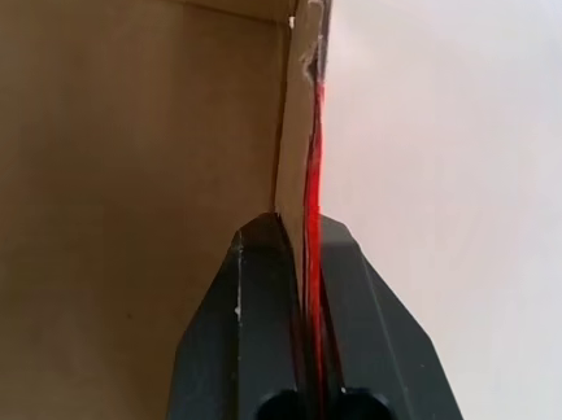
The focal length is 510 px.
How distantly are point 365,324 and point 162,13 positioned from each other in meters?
0.099

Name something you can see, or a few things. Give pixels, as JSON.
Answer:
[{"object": "red tape", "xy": [313, 173]}]

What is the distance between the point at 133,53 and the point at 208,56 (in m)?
0.019

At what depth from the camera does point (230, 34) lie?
131mm

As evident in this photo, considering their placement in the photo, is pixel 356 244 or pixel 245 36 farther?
pixel 245 36

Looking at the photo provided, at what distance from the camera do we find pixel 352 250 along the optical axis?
0.074 m

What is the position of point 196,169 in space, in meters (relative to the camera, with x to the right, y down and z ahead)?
(-0.020, -0.010, 0.122)

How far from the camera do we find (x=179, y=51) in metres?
0.127

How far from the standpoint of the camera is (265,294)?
67mm

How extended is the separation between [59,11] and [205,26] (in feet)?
0.120

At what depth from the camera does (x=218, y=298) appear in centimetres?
6.7

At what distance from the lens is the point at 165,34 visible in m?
0.127

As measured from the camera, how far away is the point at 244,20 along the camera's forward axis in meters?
0.132

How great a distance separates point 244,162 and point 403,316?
0.222ft

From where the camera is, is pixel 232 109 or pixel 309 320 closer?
pixel 309 320

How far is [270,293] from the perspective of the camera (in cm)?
6.7

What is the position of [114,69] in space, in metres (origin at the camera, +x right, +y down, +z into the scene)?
(-0.041, -0.035, 0.123)
